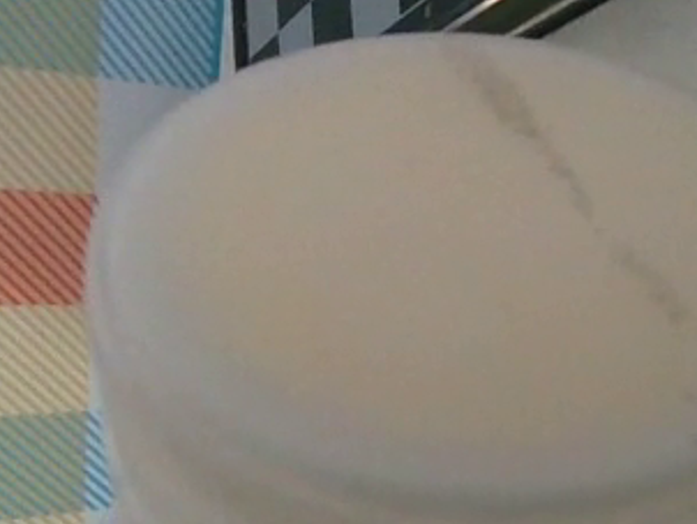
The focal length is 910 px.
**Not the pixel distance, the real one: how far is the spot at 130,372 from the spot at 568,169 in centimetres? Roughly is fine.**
About 4 cm, straight-line.

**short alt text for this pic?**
Close-up of a pale rounded object on a checked cloth

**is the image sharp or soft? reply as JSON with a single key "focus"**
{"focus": "soft"}

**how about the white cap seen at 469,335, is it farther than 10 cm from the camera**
no

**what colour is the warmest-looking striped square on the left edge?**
red

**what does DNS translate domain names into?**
IP addresses

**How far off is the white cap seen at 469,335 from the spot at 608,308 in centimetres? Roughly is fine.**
They're about 1 cm apart.

